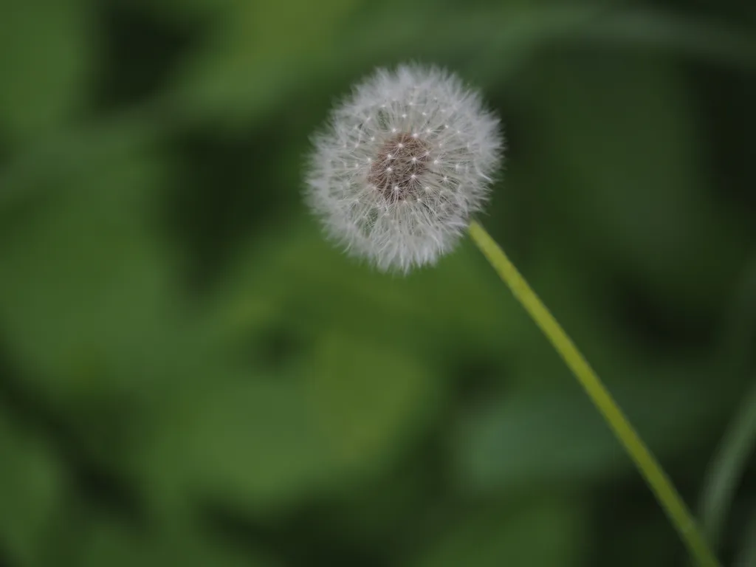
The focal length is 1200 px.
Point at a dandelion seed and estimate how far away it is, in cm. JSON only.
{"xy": [413, 174], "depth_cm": 23.0}
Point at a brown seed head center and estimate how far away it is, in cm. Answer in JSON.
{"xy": [399, 166], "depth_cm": 23.2}
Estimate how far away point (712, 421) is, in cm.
33.8
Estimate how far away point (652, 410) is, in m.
0.339
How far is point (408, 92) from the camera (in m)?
0.245
